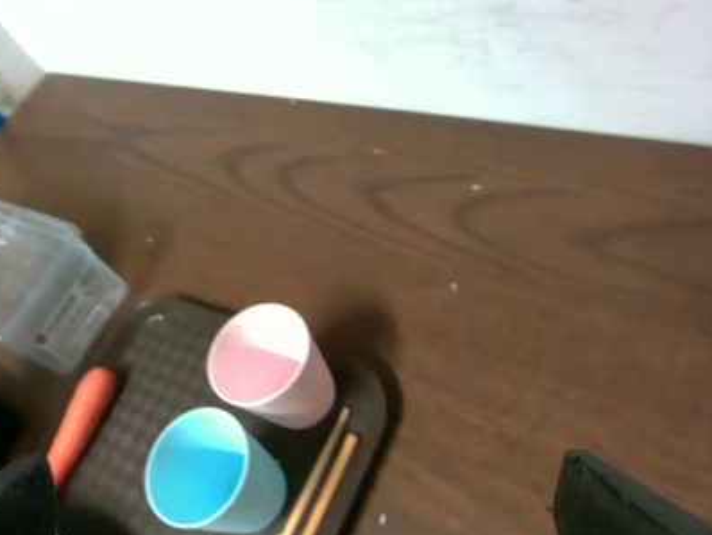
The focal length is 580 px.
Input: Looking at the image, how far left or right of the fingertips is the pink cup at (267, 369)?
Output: The lateral offset of the pink cup at (267, 369) from the gripper fingertips is 0.034m to the left.
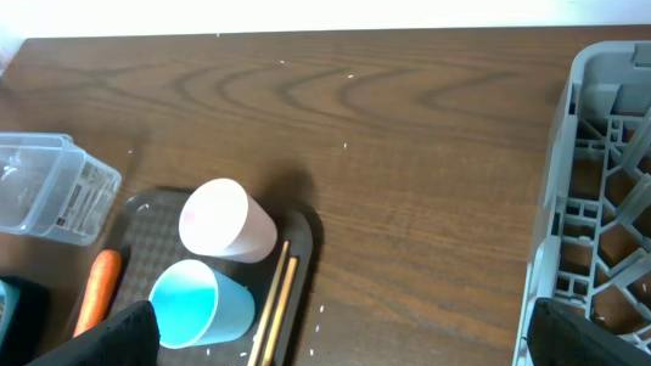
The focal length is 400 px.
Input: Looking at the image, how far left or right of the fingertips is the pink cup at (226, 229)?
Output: The lateral offset of the pink cup at (226, 229) from the gripper fingertips is 0.118m to the left.
